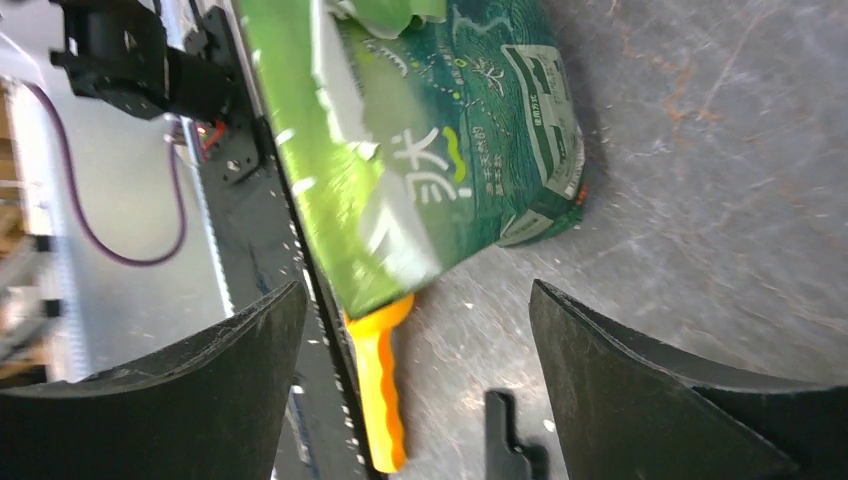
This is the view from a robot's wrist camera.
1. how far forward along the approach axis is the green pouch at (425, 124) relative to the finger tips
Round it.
around 6 cm
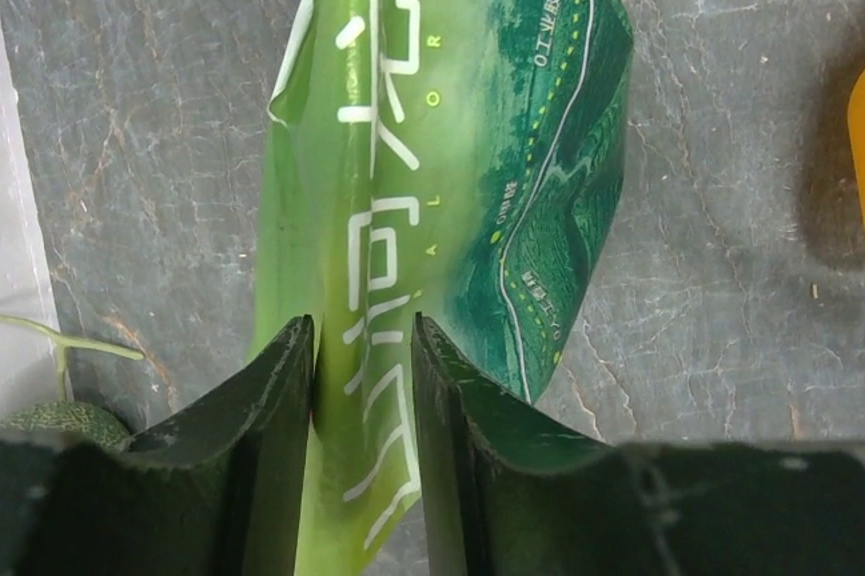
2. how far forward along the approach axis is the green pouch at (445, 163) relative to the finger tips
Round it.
around 4 cm
